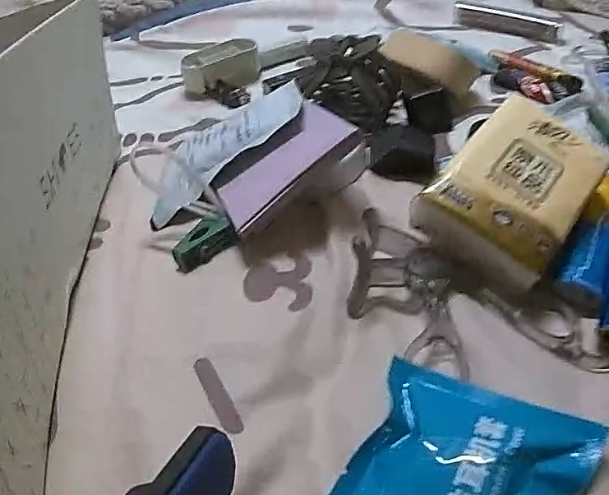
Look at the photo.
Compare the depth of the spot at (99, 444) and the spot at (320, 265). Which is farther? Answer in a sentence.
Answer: Comparing the spot at (99, 444) with the spot at (320, 265), the object at greater depth is the spot at (320, 265).
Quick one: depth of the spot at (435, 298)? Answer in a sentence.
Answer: The depth of the spot at (435, 298) is 176 mm.
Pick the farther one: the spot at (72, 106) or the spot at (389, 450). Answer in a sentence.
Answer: Measured from the camera, the farther of the spot at (72, 106) and the spot at (389, 450) is the spot at (72, 106).
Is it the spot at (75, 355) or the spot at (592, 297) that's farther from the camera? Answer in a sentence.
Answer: Comparing the spot at (75, 355) with the spot at (592, 297), the object at greater depth is the spot at (75, 355).
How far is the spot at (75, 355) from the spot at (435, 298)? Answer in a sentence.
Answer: distance from the spot at (75, 355) to the spot at (435, 298) is roughly 149 mm
